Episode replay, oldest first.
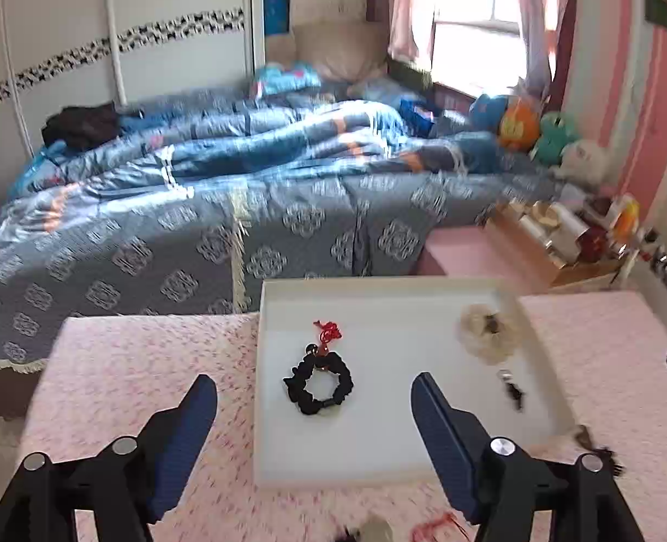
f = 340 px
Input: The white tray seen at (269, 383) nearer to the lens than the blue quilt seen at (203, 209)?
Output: Yes
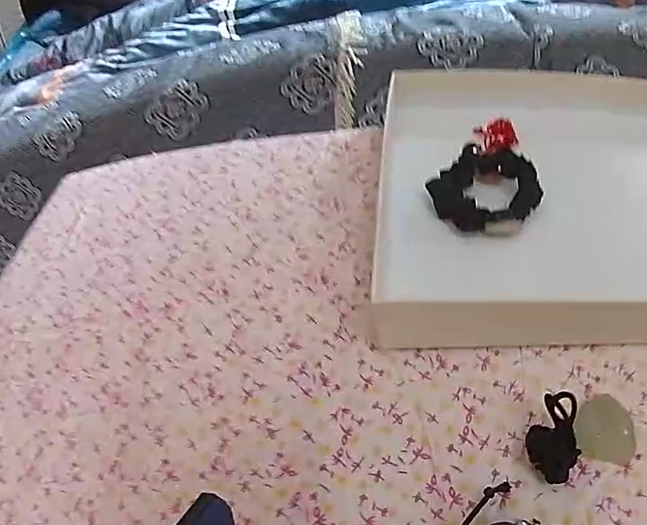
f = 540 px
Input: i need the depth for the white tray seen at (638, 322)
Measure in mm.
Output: Its depth is about 212 millimetres.
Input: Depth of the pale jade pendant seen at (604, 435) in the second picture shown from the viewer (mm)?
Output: Close to 189 millimetres.
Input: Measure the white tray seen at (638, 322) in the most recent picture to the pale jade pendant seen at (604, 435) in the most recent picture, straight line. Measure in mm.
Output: Somewhere around 58 millimetres.
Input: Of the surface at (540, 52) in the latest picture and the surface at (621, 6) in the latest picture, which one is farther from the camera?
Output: The farther one is the surface at (621, 6) in the latest picture.
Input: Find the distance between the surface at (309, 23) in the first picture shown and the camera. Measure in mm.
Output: 1958 millimetres from the camera.
